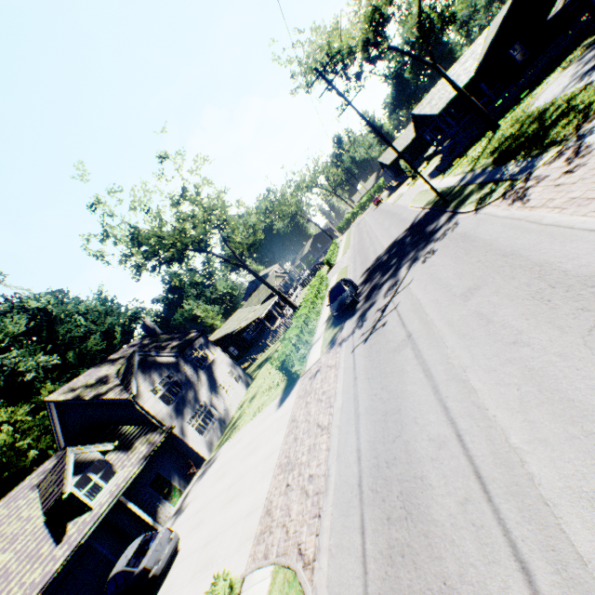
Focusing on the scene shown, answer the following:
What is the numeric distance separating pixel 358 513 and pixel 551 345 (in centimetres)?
535

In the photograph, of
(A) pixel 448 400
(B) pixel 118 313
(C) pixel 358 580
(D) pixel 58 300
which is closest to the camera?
(C) pixel 358 580

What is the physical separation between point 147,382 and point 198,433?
5.31m

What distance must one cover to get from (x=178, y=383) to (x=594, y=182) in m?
26.1

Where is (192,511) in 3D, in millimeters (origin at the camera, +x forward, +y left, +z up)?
(15352, 5397, -11058)

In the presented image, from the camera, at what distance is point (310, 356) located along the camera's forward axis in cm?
1878

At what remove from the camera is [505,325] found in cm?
724

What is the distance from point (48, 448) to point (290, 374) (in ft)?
130

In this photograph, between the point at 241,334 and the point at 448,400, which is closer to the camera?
the point at 448,400

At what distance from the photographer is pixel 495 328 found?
743 centimetres

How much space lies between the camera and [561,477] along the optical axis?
418 cm

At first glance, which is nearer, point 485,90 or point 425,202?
point 425,202

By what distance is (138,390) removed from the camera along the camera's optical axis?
21.0 meters

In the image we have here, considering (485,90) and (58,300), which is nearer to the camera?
(485,90)

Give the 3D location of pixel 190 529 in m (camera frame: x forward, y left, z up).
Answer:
(13.88, 5.01, -10.82)

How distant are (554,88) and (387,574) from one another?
2829 centimetres

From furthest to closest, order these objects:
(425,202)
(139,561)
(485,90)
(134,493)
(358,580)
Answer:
(485,90)
(425,202)
(134,493)
(139,561)
(358,580)

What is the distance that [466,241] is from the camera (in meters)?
12.9

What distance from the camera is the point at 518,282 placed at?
8.06 m

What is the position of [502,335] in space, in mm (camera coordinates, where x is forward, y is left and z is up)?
(7090, -4885, -897)

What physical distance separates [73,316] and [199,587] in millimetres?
53237

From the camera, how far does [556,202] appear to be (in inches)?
370

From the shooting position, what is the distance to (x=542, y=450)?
15.2 ft
